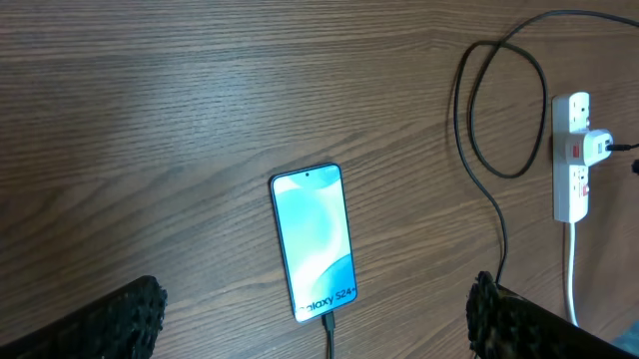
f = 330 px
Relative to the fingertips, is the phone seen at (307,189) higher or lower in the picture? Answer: higher
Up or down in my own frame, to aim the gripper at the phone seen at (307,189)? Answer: down
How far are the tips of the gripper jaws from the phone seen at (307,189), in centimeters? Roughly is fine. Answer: 22cm
